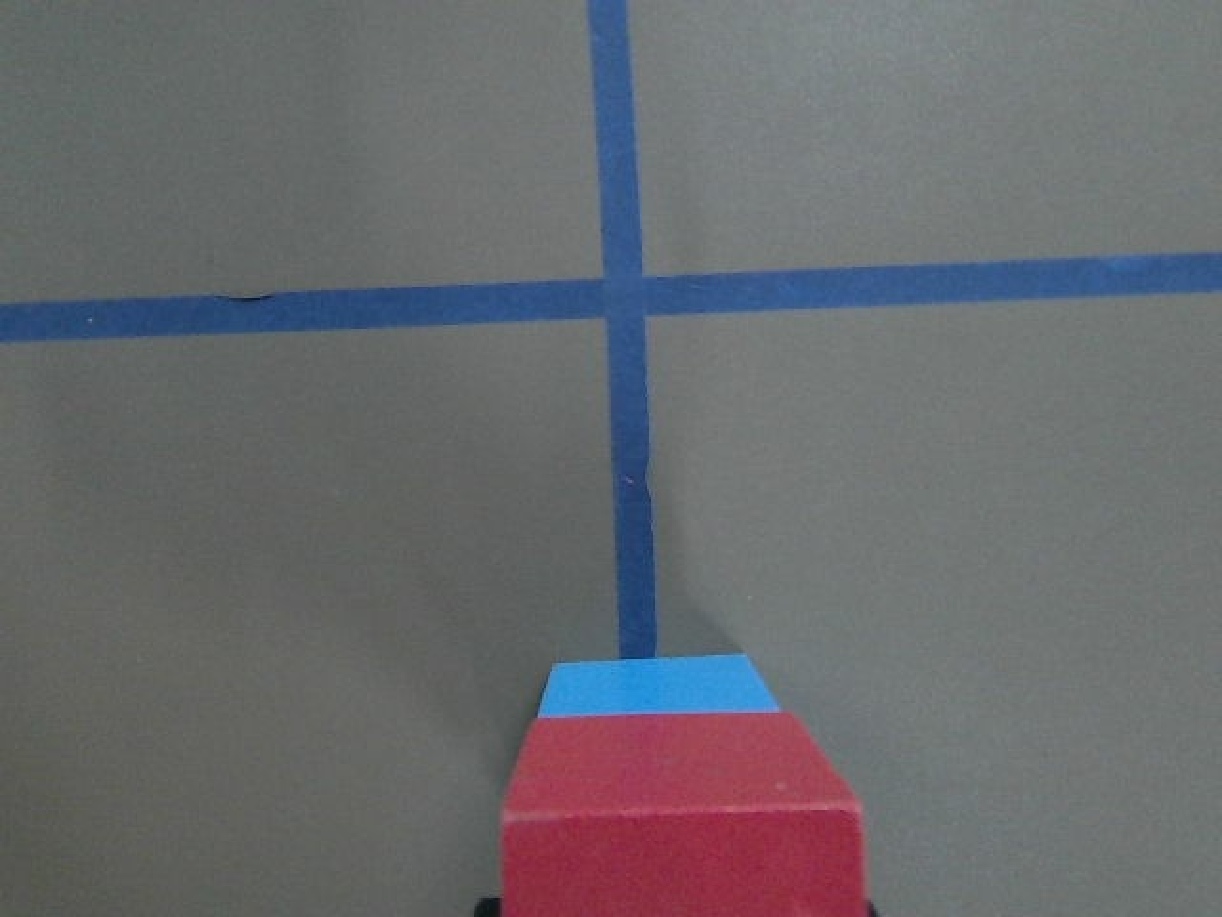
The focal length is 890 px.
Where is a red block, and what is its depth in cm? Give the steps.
Position in the image: (694, 812)
Endpoints: (505, 814), (860, 814)
Size in pixels = 860 − 505 = 355 px
Actual size ≈ 5.1 cm
Depth = focal length × actual size ÷ size in pixels = 890 × 5.1 ÷ 355 = 12.8 cm
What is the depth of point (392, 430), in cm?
22.9
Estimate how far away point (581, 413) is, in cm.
22.8
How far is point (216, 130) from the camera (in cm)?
22.7
